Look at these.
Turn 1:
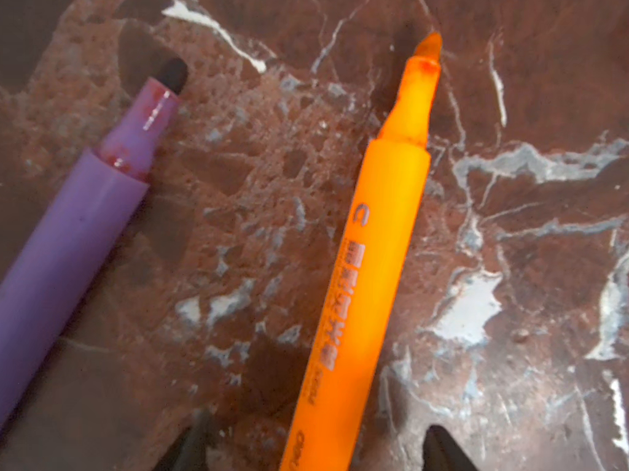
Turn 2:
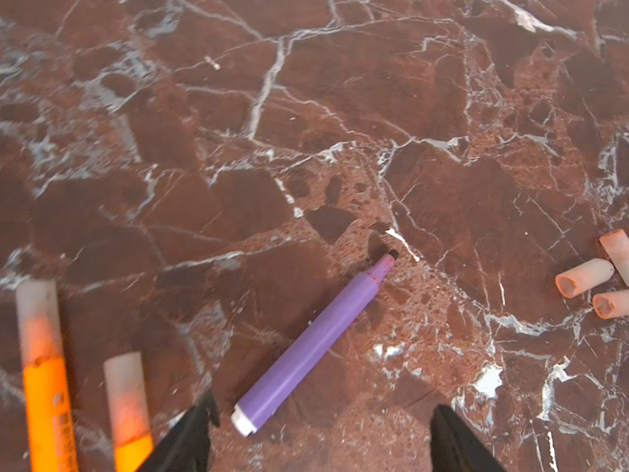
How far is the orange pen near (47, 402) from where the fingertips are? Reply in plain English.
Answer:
13.6 centimetres from the fingertips.
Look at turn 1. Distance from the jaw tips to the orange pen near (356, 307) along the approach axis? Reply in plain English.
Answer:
It's 1.3 centimetres.
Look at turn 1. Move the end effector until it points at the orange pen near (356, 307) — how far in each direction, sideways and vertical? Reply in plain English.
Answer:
Slide 1.0 centimetres to the right and 2.9 centimetres up.
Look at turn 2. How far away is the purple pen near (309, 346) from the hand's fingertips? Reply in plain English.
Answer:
Looks like 9.2 centimetres.
